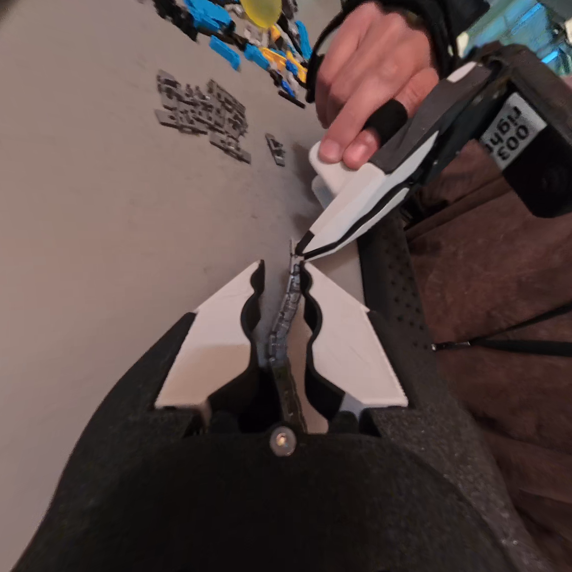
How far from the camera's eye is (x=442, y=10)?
0.482 feet

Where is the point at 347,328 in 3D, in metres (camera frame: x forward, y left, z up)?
(0.086, -0.022, -0.015)

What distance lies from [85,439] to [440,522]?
0.074m

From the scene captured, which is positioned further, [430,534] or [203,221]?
[203,221]

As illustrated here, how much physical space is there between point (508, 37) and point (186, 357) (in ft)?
24.712

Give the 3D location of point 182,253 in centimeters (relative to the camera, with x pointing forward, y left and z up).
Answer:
(15.3, 6.6, 2.1)

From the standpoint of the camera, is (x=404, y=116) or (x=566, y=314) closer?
(x=404, y=116)

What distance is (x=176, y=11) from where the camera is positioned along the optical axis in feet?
0.725

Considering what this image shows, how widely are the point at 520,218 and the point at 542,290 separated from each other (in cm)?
9.4

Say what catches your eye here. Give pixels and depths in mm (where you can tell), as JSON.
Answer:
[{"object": "black dotted mat", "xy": [393, 294], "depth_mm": 263}, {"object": "beige table", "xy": [93, 216], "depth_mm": 129}, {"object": "grey track chain", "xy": [286, 309]}]

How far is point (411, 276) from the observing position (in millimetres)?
311

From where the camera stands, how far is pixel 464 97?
0.125 meters

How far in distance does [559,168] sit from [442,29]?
0.110 m

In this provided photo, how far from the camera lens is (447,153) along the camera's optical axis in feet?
0.556

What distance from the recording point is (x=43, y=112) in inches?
5.17

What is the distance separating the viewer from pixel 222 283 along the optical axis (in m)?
0.163

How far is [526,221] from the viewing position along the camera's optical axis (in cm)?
29.8

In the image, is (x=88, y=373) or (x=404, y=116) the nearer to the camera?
(x=88, y=373)
